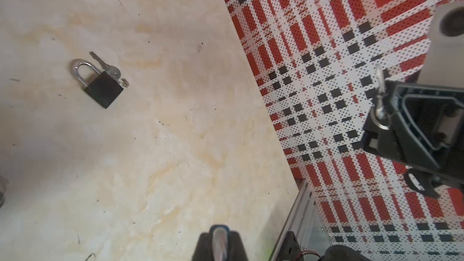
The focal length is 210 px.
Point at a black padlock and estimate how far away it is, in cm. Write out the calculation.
Pixel: (104, 88)
Endpoints: (85, 92), (102, 71)
Apparent span = sqrt((102 - 85)**2 + (92 - 71)**2) = 27 px
True span ~ 2.9 cm
Distance from the camera = focal length * true span / apparent span = 210 * 2.9 / 27 = 22.6 cm
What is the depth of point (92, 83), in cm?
22.9
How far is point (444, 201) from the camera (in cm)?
48.8
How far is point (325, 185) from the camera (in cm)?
62.3
